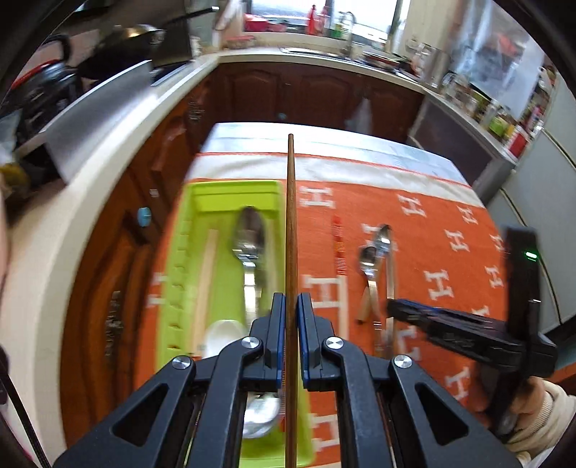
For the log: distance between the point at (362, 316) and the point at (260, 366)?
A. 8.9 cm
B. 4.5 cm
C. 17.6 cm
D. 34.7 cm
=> C. 17.6 cm
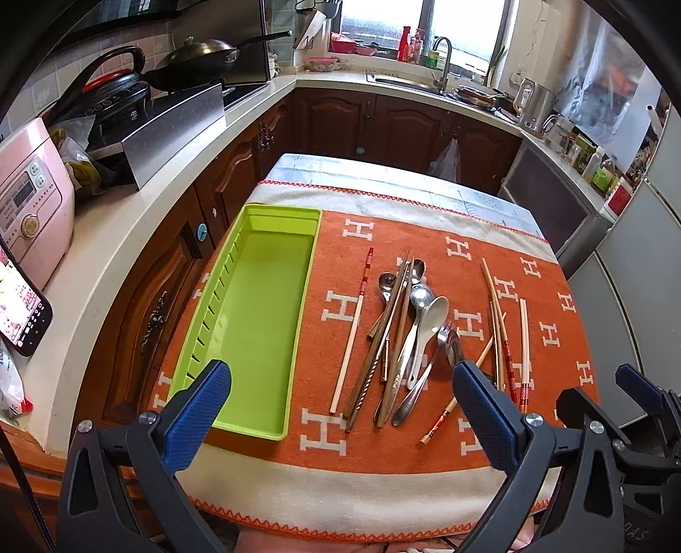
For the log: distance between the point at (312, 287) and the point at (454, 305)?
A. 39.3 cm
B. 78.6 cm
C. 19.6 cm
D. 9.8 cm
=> C. 19.6 cm
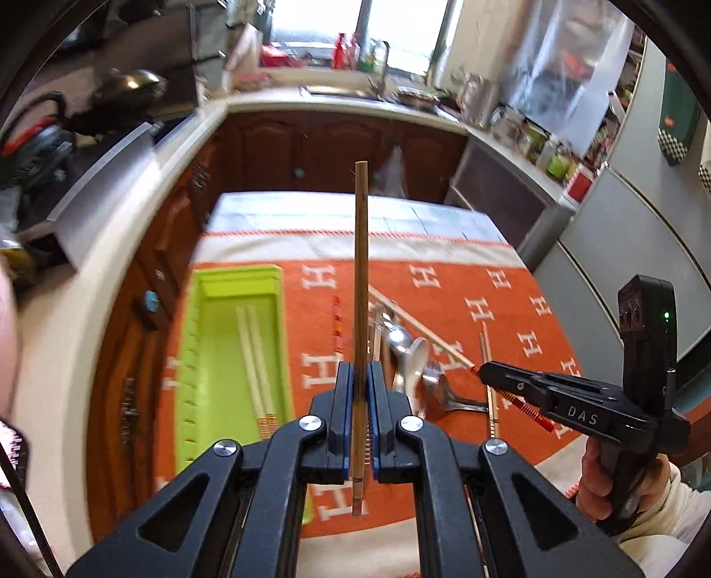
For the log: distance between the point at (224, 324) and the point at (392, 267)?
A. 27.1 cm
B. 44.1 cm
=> A. 27.1 cm
